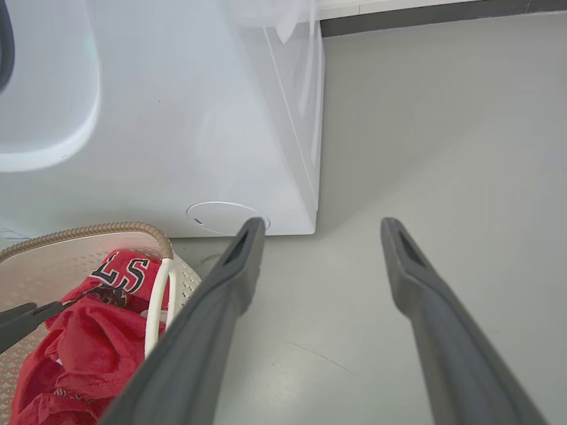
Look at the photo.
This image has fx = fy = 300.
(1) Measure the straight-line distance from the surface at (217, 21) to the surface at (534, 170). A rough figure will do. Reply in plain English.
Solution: distance from the surface at (217, 21) to the surface at (534, 170) is roughly 0.52 m
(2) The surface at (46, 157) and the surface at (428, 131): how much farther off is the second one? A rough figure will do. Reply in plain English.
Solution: The depth of the surface at (428, 131) minus the depth of the surface at (46, 157) comes out to 0.18 m.
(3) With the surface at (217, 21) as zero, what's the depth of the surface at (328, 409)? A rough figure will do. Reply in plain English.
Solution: The additional distance from the camera to the surface at (328, 409), beyond the surface at (217, 21), is 0.18 m.
